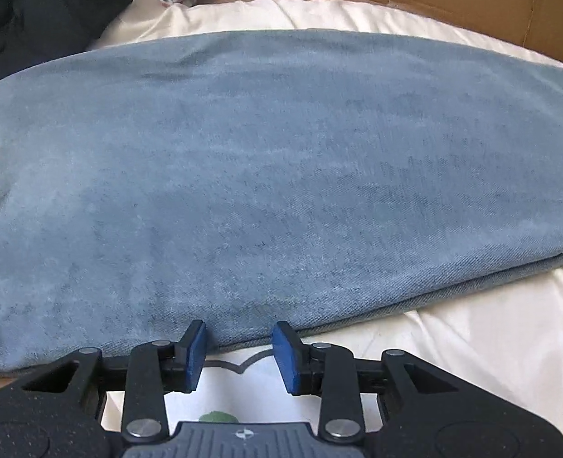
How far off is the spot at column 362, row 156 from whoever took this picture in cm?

20.3 centimetres

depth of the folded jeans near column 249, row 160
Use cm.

19.7 centimetres

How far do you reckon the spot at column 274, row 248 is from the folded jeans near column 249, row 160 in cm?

5.9 centimetres

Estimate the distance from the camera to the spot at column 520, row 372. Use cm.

13.7 centimetres

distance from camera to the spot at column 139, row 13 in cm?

33.6 centimetres

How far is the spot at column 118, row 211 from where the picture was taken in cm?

18.4 centimetres

